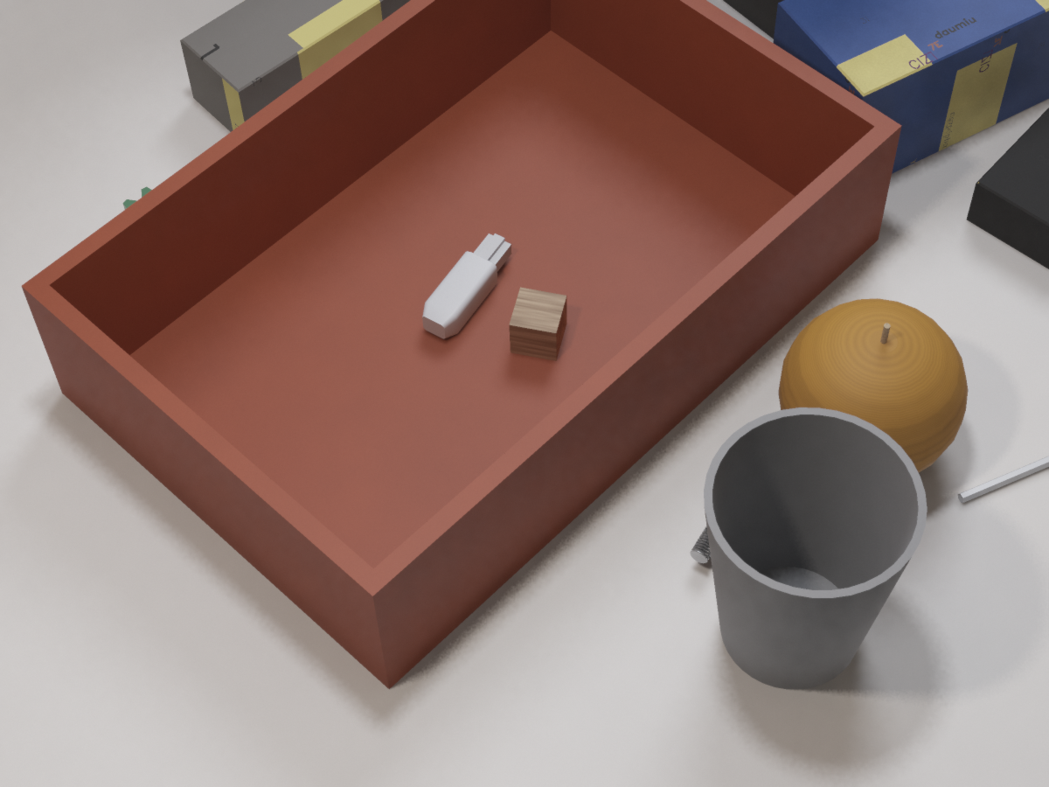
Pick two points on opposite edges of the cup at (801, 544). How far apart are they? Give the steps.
Real size ≈ 7.3 cm
Edge pixels: (703, 488), (888, 595)
Size in pixels = √((888 - 703)² + (595 - 488)²) = 214 px
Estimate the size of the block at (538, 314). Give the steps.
Real size ≈ 2.8 cm
Edge pixels: (531, 356), (543, 291)
Size in pixels = √((543 - 531)² + (356 - 291)²) = 66 px
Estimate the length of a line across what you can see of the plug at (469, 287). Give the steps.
Real size ≈ 1.8 cm
Edge pixels: (450, 272), (483, 298)
Size in pixels = √((483 - 450)² + (298 - 272)²) = 42 px
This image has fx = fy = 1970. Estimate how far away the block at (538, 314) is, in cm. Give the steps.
Distance = focal length × real size / size in pixels = 1970 × 2.8 / 66 = 83.6 cm
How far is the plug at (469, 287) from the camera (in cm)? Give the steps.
Distance = focal length × real size / size in pixels = 1970 × 1.8 / 42 = 84.4 cm
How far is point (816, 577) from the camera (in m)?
0.77
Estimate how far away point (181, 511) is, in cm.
79.9
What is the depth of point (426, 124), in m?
0.91
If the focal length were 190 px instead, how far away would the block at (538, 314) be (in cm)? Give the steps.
Distance = focal length × real size / size in pixels = 190 × 2.8 / 66 = 8.1 cm
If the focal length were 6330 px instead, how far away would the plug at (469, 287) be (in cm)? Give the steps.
Distance = focal length × real size / size in pixels = 6330 × 1.8 / 42 = 271.3 cm
